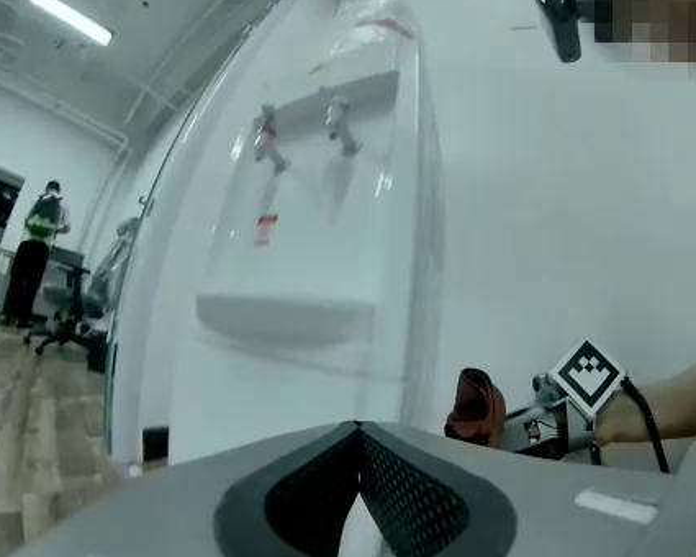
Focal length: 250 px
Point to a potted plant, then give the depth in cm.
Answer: I can't see the potted plant here.
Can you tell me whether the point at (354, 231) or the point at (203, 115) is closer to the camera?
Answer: Pretty sure it's the point at (354, 231).
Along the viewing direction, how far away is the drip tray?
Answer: The drip tray sits about 20 centimetres away.
